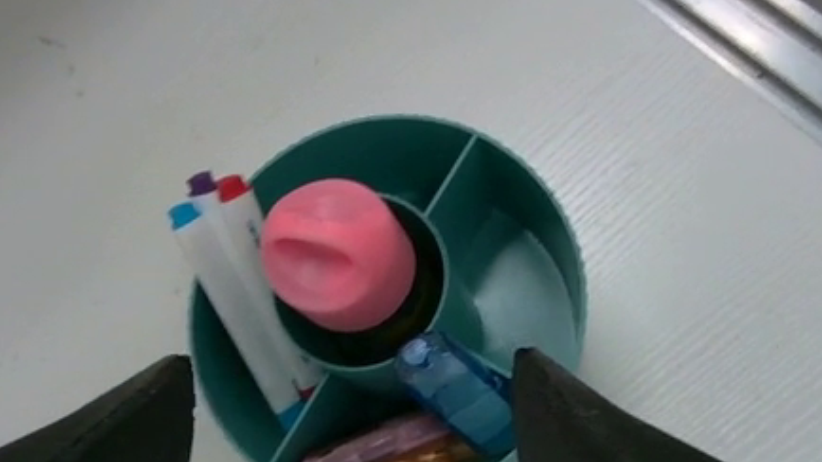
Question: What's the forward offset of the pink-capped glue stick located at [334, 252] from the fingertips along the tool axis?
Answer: 0.059 metres

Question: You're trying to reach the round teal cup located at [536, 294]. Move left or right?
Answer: Right

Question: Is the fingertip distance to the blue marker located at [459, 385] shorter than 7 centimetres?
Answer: No

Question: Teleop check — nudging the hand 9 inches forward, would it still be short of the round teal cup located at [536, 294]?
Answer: No

